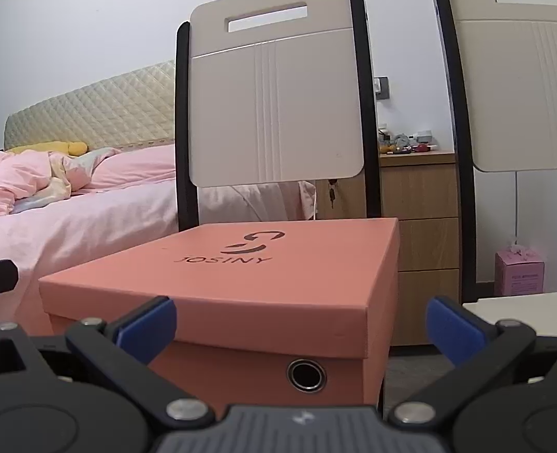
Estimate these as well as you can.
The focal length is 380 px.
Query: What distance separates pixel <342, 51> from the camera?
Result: about 21.2 inches
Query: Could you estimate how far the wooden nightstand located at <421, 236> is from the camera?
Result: about 38.9 inches
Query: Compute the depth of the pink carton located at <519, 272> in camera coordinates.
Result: about 39.9 inches
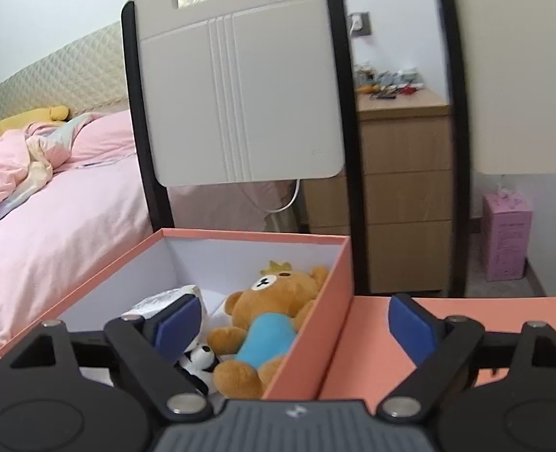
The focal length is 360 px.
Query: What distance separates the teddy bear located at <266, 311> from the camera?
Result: about 15.9 inches
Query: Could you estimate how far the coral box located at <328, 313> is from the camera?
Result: about 14.1 inches
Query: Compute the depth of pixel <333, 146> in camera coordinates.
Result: about 17.5 inches
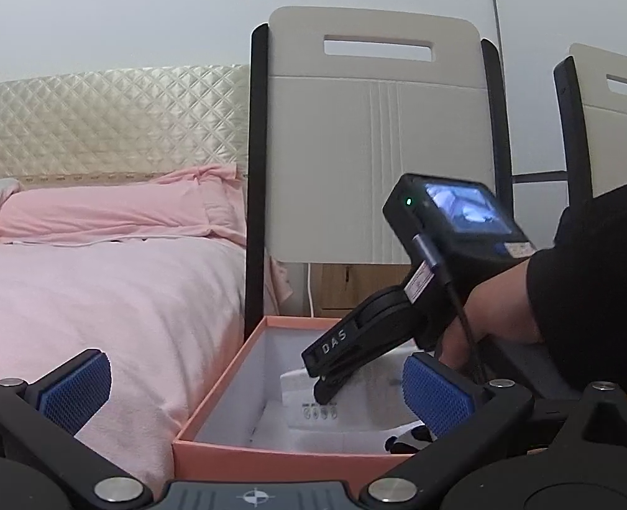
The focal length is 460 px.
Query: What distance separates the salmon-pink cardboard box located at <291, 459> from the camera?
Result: about 8.2 inches
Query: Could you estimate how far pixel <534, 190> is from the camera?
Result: about 52.3 inches
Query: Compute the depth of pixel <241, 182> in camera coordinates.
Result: about 48.8 inches
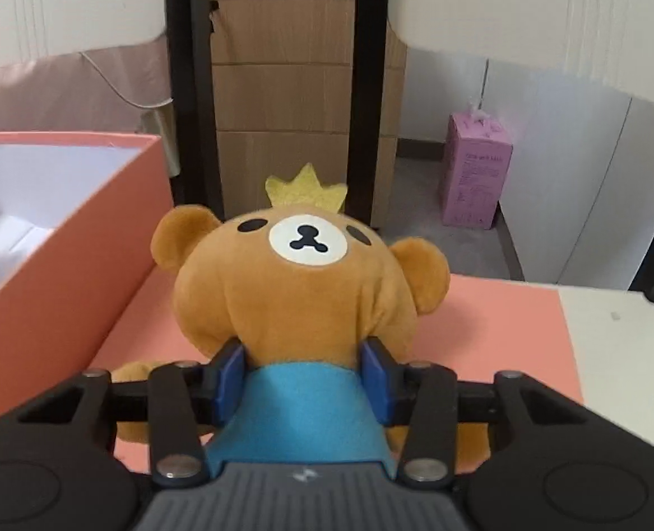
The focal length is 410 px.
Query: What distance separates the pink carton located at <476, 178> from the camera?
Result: about 37.3 inches
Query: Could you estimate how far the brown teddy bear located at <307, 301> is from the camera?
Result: about 5.0 inches
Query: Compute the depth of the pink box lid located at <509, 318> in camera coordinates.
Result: about 10.5 inches
